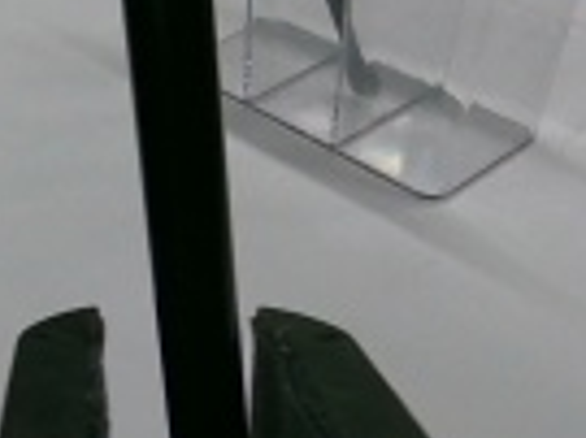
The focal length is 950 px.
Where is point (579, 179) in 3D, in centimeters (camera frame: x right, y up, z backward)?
(9.0, 1.1, -33.3)

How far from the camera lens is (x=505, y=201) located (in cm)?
32.2

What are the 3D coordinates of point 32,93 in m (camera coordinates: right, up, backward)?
(-0.102, 0.050, -0.364)

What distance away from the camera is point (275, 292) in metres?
0.28

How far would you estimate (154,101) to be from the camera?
0.08 meters

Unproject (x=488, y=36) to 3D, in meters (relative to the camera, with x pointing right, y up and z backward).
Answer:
(0.053, 0.051, -0.293)

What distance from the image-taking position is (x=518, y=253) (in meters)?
0.30

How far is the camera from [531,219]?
316 millimetres

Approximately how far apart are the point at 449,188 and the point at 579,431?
0.315ft

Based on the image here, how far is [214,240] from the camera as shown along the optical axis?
0.08 metres

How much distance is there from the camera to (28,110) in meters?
0.35

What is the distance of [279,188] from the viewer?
1.058ft

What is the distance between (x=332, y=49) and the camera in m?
0.32

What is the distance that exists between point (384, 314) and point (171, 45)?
0.21 m

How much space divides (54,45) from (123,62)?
3.4cm
